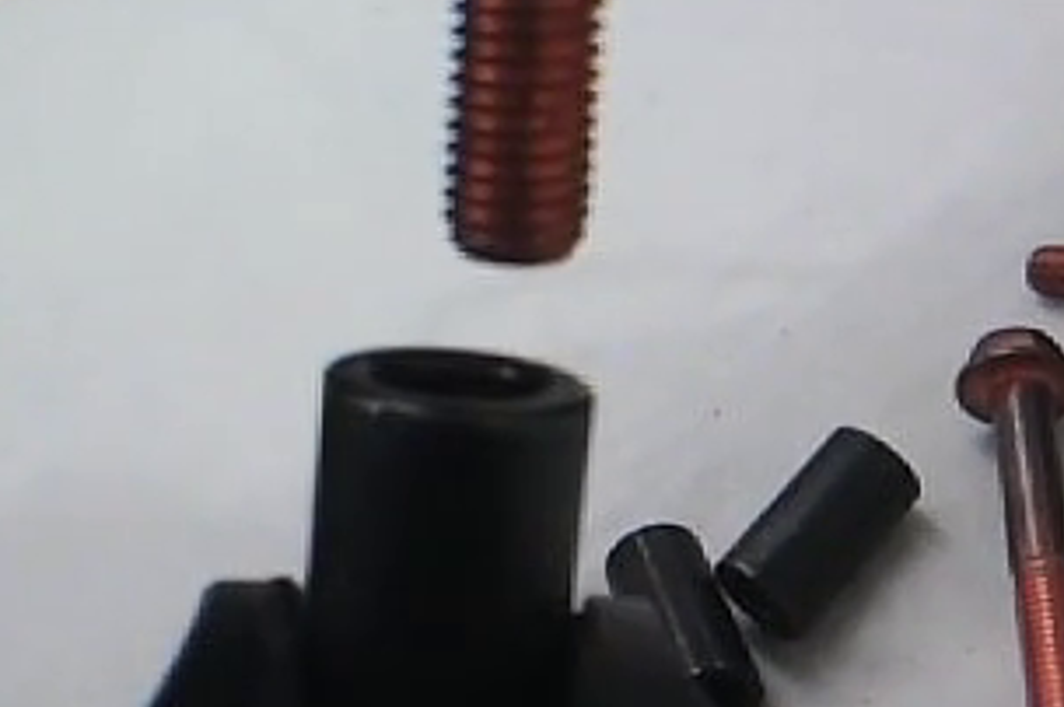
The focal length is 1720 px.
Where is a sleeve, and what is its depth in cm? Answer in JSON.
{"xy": [446, 624], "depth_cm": 10.8}
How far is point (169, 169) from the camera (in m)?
0.499
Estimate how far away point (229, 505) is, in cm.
37.8
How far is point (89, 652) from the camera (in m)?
0.364
